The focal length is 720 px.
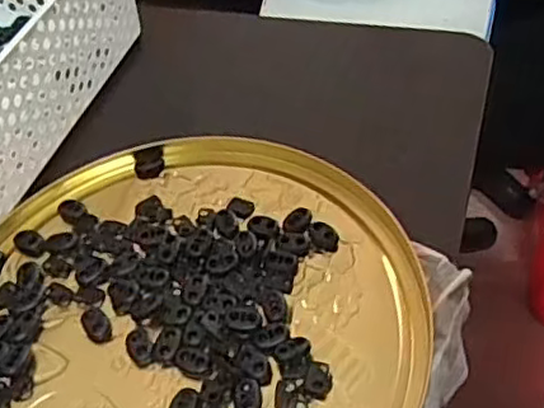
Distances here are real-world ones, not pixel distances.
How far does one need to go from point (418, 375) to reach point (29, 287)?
9.75 inches

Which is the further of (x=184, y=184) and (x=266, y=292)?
(x=184, y=184)

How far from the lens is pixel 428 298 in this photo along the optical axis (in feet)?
1.403

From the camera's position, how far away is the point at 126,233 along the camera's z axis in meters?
0.485

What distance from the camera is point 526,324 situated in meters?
1.216

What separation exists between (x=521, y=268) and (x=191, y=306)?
942 mm

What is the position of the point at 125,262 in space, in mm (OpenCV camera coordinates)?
(-94, 37, 468)

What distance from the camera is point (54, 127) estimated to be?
0.550m

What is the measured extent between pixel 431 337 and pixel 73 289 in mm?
224

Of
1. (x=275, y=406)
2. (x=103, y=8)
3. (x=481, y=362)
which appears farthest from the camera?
(x=481, y=362)

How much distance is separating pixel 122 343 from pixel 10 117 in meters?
0.178

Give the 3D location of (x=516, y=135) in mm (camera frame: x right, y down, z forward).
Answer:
(317, -89, 916)

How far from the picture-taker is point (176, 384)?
41.3 centimetres

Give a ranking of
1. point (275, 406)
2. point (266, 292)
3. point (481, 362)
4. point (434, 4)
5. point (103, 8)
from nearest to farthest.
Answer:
point (275, 406)
point (266, 292)
point (103, 8)
point (434, 4)
point (481, 362)

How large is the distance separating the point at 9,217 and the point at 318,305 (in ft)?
0.761

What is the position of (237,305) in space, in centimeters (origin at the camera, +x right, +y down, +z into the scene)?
(-2.1, 6.0, 43.4)

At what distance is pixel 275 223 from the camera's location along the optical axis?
1.543ft

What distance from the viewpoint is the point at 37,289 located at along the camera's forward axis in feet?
1.531

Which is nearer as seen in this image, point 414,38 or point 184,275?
point 184,275

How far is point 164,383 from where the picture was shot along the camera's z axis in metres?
0.415

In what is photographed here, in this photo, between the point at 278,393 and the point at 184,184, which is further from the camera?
the point at 184,184

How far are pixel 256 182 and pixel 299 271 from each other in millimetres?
84

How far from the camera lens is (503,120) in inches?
34.84
